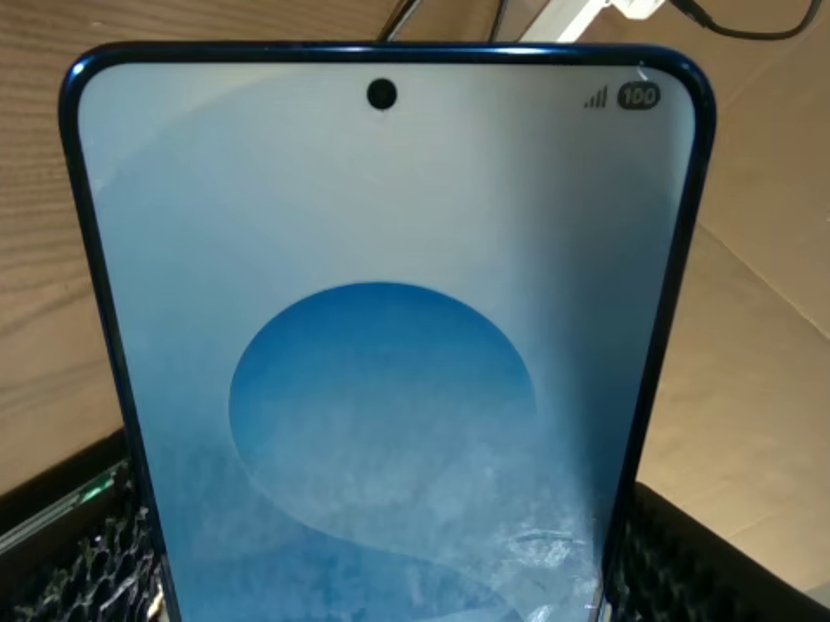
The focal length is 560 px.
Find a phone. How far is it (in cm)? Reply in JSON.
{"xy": [389, 216], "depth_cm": 6.9}
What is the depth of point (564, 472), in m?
0.08
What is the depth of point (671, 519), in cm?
7.7
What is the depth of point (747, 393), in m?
0.81
